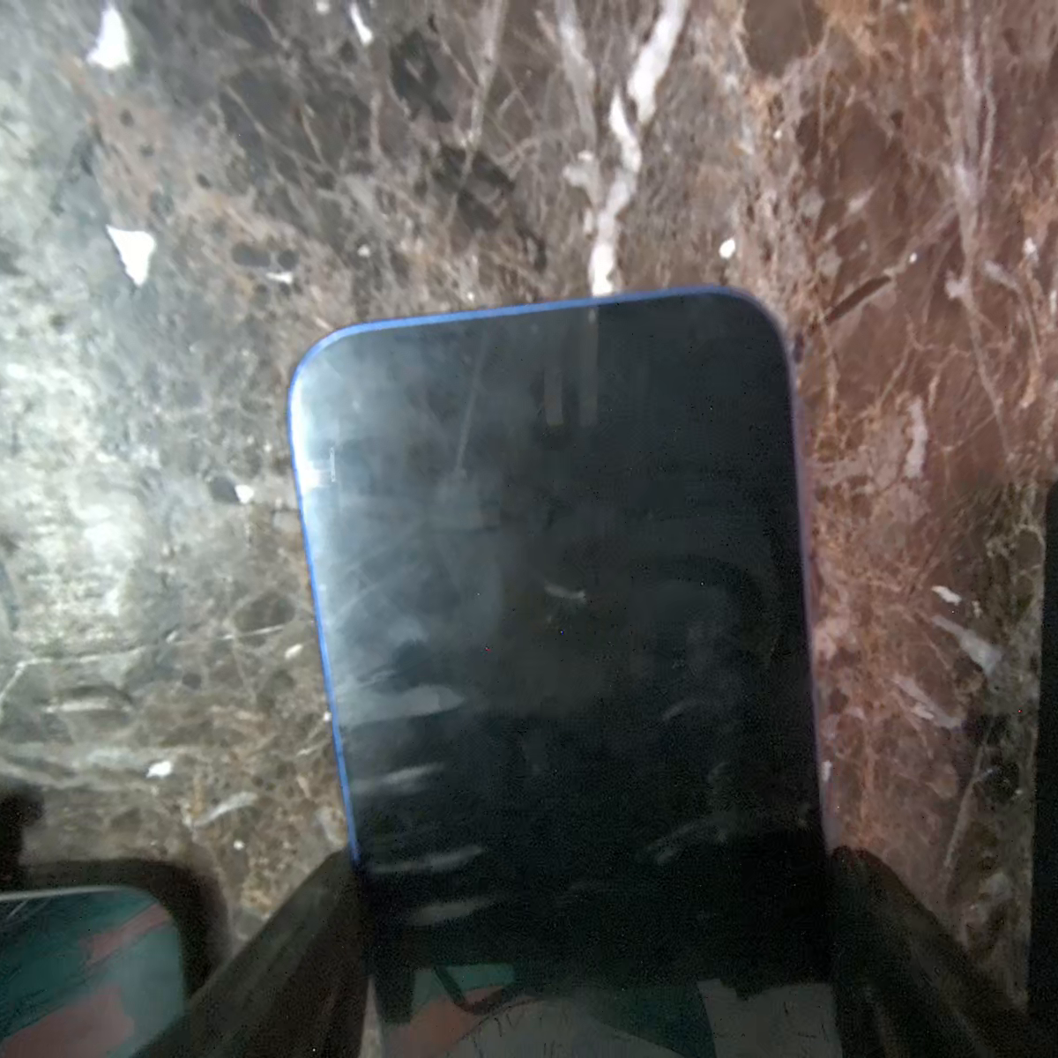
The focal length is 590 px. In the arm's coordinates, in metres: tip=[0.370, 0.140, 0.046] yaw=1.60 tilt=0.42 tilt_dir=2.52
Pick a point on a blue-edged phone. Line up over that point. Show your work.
Blue-edged phone: pixel (550, 568)
Where the gripper would land: (596, 882)
Gap right in the image: about -0.009 m
Gap up in the image: about 0.048 m
Image right, in the arm's axes = (cos(yaw), sin(yaw)) = (cos(1.60), sin(1.60)) = (-0.029, 1.000)
Image up, in the arm's axes = (-sin(yaw), cos(yaw)) = (-1.000, -0.029)
Move = gap right * image right + gap up * image up = -0.009 * (-0.029, 1.000) + 0.048 * (-1.000, -0.029) = (-0.048, -0.010) m
Target = tip + move = (0.370, 0.140) + (-0.048, -0.010) = (0.322, 0.130) m
Distance to move = sqrt((-0.048)^2 + (-0.010)^2) = 0.049 m
Lined up already (within 0.02 m)? 0.049 >= 0.02, so no
